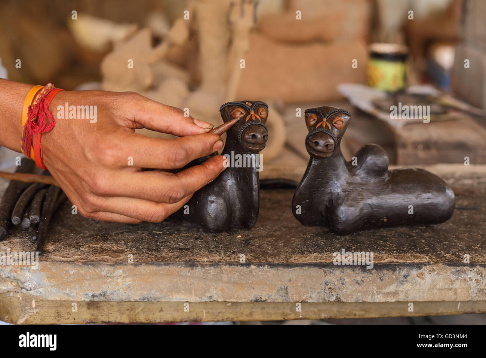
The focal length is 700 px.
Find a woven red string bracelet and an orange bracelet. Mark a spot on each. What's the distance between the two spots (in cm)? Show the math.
Woven red string bracelet: pixel (38, 122), depth ≈ 65.6 cm
Orange bracelet: pixel (39, 134), depth ≈ 65.7 cm
Gap in the image plane ≈ 1.2 cm
Depth gap = 65.7 - 65.6 = 0.1 cm
Straight-line distance = sqrt(gap in the image plane^2 + depth gap^2) = sqrt(1.2^2 + 0.1^2) = 1.2 cm
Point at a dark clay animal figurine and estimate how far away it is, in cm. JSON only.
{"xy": [362, 184], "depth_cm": 71.1}
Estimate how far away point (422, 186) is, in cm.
72.0
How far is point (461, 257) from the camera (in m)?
0.683
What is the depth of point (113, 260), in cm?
67.1
